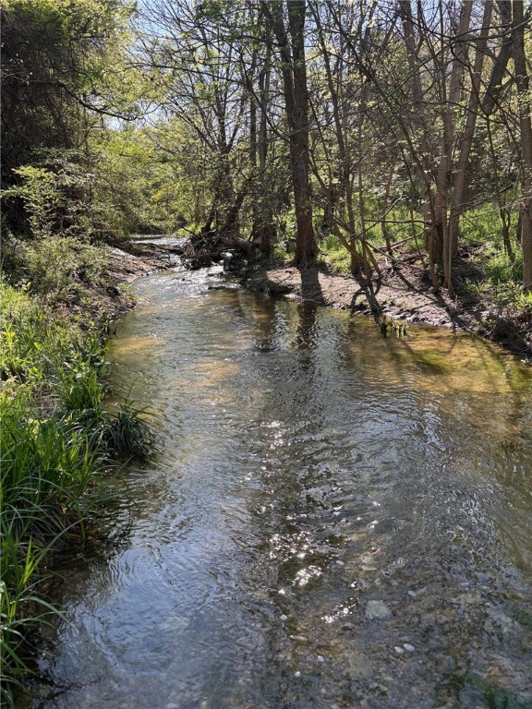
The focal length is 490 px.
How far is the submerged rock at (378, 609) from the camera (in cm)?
309.6
